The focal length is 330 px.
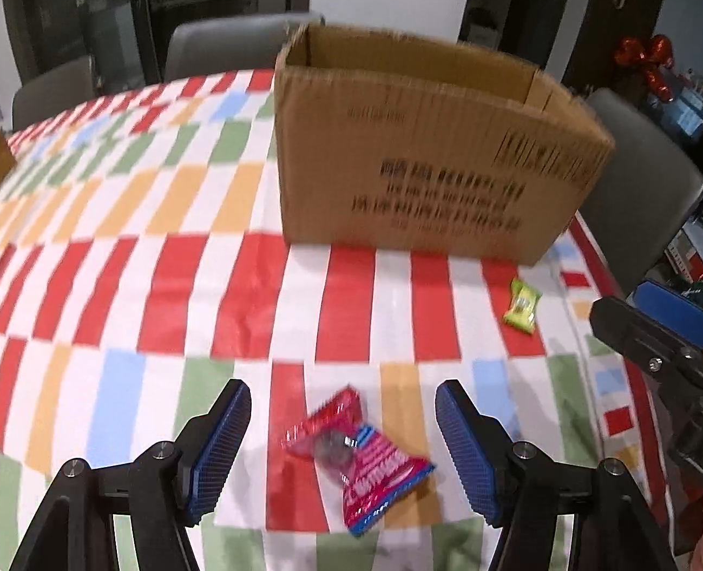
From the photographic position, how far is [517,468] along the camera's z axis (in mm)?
69

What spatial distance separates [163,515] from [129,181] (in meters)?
0.389

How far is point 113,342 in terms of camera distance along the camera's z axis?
0.206 m

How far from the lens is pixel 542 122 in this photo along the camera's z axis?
16.0 cm

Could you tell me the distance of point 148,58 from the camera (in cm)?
106.5

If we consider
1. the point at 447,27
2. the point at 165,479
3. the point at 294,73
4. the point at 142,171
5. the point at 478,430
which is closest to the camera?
the point at 165,479

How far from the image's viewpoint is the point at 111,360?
0.198m

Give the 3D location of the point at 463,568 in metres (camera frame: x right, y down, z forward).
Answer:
(0.072, 0.173, 0.142)

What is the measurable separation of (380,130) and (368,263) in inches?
4.55

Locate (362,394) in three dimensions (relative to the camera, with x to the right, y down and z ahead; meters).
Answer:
(0.007, 0.071, 0.207)

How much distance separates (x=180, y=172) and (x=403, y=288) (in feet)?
0.911

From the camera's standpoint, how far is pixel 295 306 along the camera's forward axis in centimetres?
24.1

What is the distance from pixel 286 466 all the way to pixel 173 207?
10.24 inches

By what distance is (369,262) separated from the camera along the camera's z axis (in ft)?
0.885

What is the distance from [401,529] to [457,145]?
0.767 ft

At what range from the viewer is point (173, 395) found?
0.192 m

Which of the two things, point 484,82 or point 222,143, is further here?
point 222,143

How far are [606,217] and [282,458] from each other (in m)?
0.764

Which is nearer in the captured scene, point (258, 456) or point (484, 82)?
point (258, 456)

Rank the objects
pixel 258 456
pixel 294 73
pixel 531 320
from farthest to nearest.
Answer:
pixel 531 320, pixel 258 456, pixel 294 73

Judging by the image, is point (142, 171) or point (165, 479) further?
point (142, 171)

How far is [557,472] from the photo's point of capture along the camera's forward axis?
0.209 ft

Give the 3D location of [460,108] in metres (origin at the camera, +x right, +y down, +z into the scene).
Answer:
(0.062, -0.100, 0.161)
